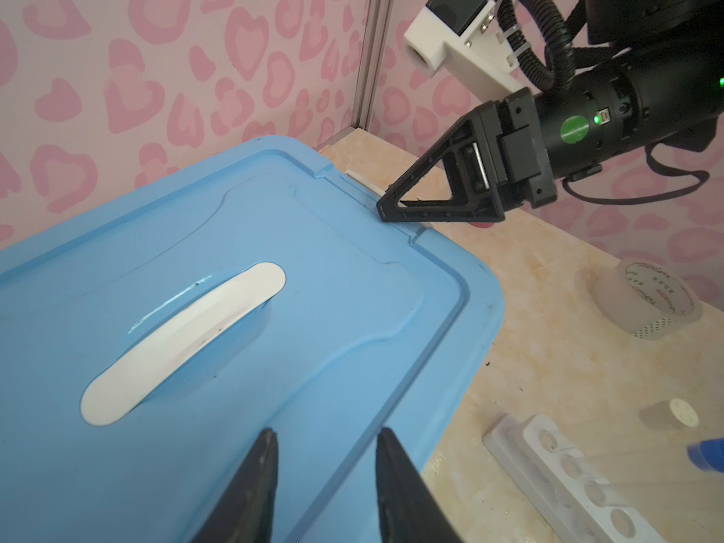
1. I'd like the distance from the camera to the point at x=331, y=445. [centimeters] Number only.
13.8
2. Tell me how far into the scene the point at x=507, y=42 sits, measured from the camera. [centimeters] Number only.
21.5
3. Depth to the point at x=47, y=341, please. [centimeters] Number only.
13.3
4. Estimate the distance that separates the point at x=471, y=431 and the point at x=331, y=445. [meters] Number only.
0.248
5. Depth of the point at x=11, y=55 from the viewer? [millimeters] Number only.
206
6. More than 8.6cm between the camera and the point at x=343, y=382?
Yes.
